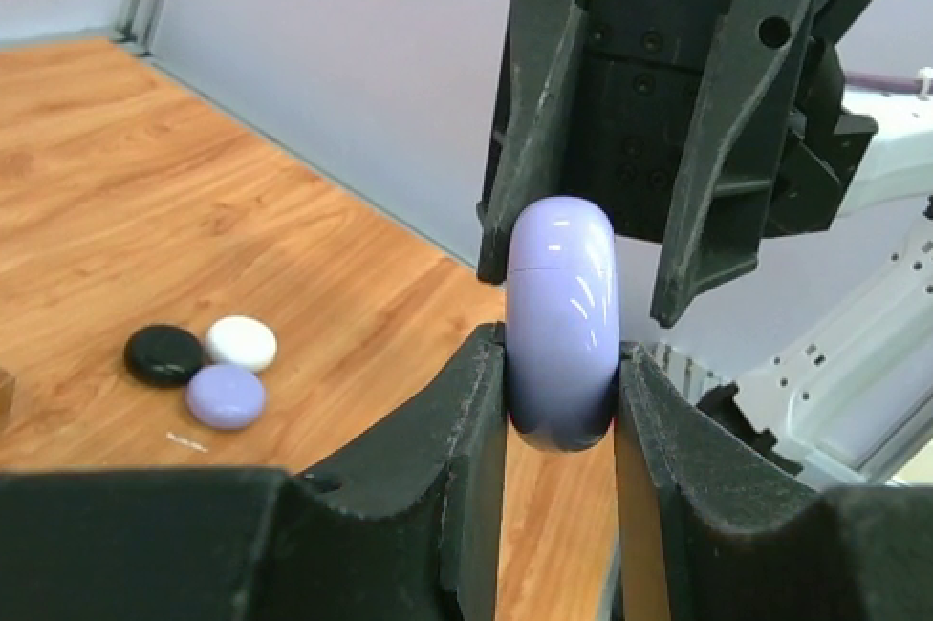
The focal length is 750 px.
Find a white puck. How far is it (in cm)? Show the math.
Position in the image: (243, 341)
Edges: (208, 333), (276, 351)
Span in the image = √((276 - 208)² + (351 - 333)²) = 70 px
Real span ≈ 4.8 cm
Distance from the camera = focal length · real span / span in the image = 750 · 4.8 / 70 = 51.4 cm
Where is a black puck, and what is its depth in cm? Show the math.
Position in the image: (165, 350)
Edges: (138, 330), (188, 380)
Span in the image = √((188 - 138)² + (380 - 330)²) = 71 px
Real span ≈ 4.7 cm
Distance from the camera = focal length · real span / span in the image = 750 · 4.7 / 71 = 49.6 cm
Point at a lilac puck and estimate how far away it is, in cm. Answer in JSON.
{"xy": [226, 400], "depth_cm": 48.5}
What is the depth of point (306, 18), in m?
0.85
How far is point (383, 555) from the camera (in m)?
0.05
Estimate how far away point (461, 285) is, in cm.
77.9
